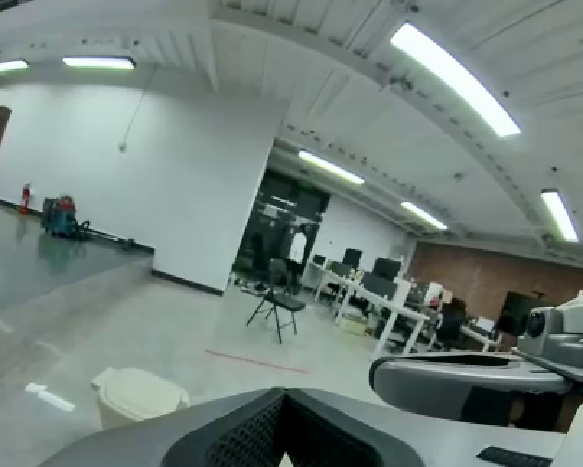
**Find the trash bin and give the pixel.**
x=137, y=395

**Not the pixel distance, the real one: how far is the spot at x=475, y=346 from the spot at x=344, y=385? Answer in feet. Round it.**
12 ft

